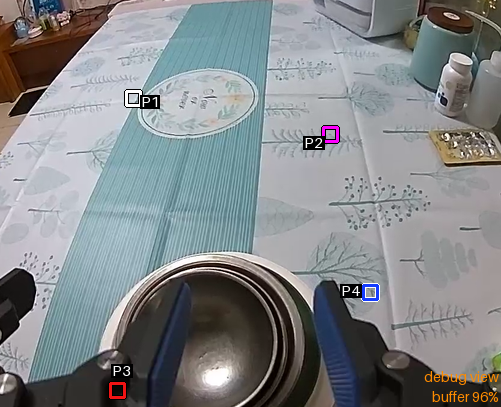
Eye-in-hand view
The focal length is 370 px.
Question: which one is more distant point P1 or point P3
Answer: Point P1

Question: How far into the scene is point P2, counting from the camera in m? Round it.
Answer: About 0.53 metres

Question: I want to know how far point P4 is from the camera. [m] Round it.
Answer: About 0.36 metres

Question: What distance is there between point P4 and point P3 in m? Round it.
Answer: About 0.33 metres

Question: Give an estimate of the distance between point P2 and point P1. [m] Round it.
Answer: About 0.36 metres

